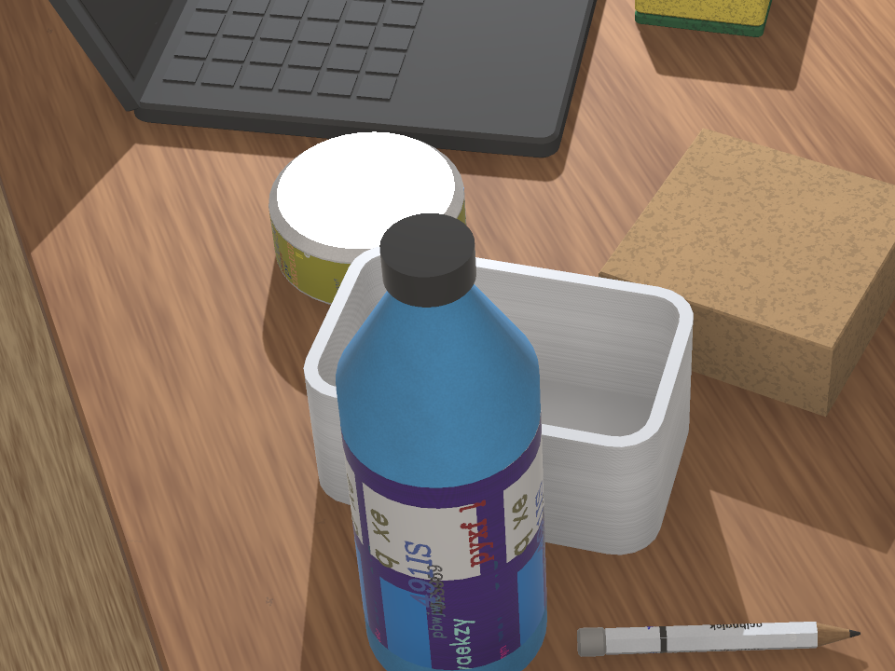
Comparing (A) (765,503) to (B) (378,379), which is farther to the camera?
(A) (765,503)

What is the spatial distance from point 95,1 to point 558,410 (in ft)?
1.01

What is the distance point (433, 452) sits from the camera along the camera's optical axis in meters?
0.71

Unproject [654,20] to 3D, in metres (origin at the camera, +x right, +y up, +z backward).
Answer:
(0.101, 0.154, -1.077)

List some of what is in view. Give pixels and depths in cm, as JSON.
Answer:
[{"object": "bottle", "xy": [444, 462], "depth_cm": 71.3}, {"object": "box", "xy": [768, 265], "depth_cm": 89.8}]

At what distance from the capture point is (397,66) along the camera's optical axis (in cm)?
104.7

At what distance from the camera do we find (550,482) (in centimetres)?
82.5

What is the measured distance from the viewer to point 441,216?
70.1cm

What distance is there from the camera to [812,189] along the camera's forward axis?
929 mm

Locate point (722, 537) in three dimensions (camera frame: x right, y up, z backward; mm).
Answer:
(106, -78, -848)

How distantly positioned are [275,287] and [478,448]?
0.27 m

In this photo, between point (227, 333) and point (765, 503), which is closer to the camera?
point (765, 503)

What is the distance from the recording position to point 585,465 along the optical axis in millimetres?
813

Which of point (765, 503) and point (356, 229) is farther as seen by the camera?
point (356, 229)

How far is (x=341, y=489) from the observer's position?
865mm

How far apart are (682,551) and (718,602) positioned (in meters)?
0.03

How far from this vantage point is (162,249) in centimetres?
98.3

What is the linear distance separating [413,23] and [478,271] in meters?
0.23
